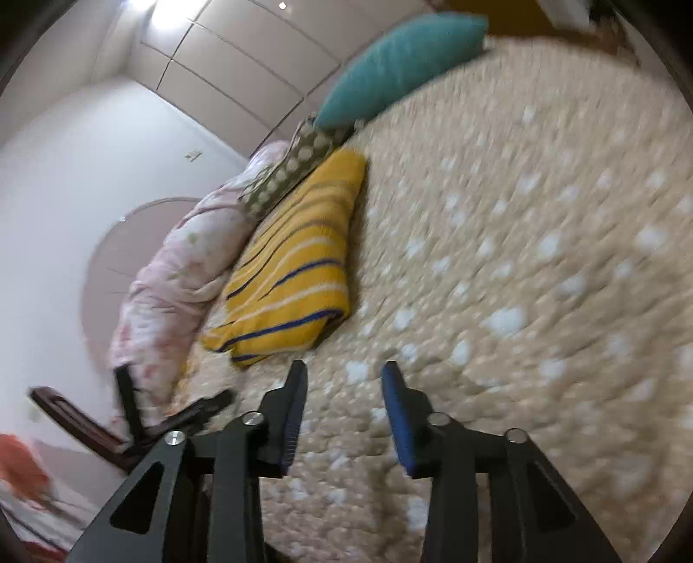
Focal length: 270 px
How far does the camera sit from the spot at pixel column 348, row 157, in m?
0.322 m from the camera.
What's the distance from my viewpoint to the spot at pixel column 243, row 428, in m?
Estimated at 0.071 m.
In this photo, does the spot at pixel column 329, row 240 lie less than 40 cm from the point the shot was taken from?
yep
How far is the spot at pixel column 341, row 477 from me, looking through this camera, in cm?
It's roughly 13.5 cm from the lens.
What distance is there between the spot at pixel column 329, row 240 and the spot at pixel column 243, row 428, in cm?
Around 16.9 cm.
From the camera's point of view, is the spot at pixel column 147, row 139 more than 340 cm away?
nope
